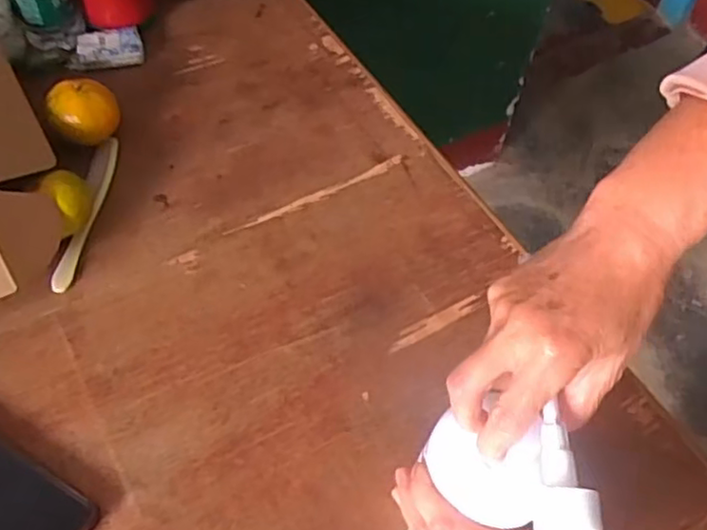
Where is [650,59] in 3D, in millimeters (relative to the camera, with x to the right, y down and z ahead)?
(888, -615, 1941)

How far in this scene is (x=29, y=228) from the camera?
545mm

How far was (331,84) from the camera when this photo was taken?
0.71 m

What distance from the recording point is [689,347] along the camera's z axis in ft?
4.26

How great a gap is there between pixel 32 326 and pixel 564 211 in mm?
1293

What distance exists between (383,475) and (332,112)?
378 millimetres

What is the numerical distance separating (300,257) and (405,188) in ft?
0.42

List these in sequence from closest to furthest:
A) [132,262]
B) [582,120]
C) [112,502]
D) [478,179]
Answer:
[112,502]
[132,262]
[478,179]
[582,120]

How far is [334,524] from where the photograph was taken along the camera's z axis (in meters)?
0.46

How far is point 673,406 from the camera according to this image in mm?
1239

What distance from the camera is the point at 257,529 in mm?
455

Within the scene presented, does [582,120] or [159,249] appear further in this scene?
[582,120]

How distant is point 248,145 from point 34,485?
358 millimetres

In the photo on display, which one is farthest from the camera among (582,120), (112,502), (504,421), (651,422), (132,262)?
(582,120)

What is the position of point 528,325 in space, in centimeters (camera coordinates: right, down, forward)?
(8.2, 2.8, 30.3)

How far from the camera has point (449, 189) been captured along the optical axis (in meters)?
0.64

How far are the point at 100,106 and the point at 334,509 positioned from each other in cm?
42.3

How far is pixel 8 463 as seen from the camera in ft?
1.53

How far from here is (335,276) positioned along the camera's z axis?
0.57 metres

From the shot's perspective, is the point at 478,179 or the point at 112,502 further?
the point at 478,179

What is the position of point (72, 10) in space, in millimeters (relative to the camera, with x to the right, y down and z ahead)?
(-299, -270, 691)

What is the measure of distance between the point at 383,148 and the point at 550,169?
1057mm
